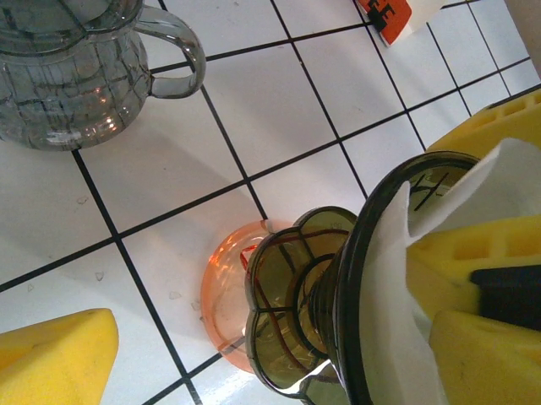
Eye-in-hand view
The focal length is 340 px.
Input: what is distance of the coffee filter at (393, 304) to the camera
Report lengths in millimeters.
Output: Somewhere near 82 mm.
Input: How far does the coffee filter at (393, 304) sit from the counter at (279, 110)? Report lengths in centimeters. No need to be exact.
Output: My estimate is 22 cm.
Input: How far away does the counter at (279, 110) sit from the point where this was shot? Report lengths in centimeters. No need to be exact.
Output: Its depth is about 28 cm.
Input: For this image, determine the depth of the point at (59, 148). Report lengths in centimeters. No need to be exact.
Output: Looks like 19 cm.
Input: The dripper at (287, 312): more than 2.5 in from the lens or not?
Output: Yes.
